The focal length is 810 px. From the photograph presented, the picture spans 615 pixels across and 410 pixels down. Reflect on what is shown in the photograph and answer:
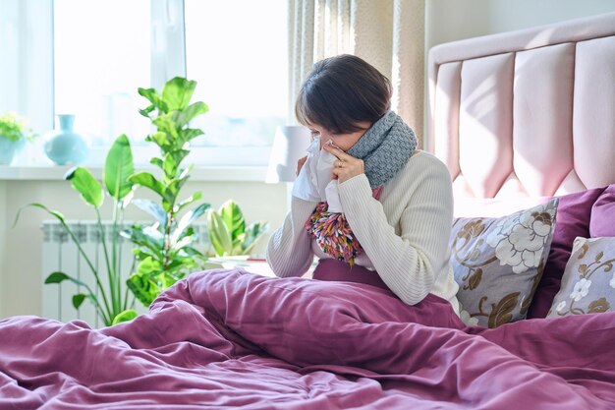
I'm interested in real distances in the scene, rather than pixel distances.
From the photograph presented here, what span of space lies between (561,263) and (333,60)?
2.52 feet

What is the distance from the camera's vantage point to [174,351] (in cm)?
149

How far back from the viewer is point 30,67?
4.07 meters

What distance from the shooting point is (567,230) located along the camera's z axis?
6.93ft

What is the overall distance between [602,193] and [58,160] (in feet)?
8.62

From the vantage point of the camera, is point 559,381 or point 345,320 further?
point 345,320

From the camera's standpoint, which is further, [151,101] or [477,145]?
[151,101]

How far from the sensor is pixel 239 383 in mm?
1339

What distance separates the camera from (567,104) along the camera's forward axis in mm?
2484

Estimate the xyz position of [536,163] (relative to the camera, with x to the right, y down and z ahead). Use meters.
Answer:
(0.72, -0.13, 2.55)

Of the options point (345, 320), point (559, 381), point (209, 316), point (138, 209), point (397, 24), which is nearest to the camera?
point (559, 381)

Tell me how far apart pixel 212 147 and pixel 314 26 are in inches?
39.5

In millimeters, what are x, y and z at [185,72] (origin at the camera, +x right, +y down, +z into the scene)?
(-611, -663, 4062)

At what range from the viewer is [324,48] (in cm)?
330

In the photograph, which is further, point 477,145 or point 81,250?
point 81,250

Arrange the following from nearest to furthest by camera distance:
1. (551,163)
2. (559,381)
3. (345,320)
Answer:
(559,381)
(345,320)
(551,163)

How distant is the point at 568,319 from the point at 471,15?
1.75 meters

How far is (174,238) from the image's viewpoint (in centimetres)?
344

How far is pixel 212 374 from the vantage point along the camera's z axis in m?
1.42

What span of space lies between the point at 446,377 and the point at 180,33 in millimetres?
3066

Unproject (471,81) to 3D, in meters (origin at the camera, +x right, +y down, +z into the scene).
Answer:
(0.56, -0.42, 2.77)

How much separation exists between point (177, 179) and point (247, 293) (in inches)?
71.4

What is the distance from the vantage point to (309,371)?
151 centimetres
